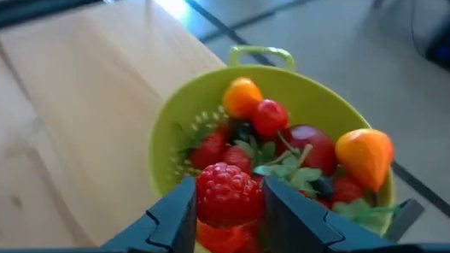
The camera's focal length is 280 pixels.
- Teleop here, how wide is the orange fruit @ [242, 97] so I can set the jaws?
- That'd be about 0.024 m.
- Report the depth value at the orange fruit @ [242, 97].
- The camera is 0.202 m from the orange fruit @ [242, 97].
- How much distance separates the camera from the red raspberry-like fruit @ [229, 192]?
- 0.101 m from the camera.
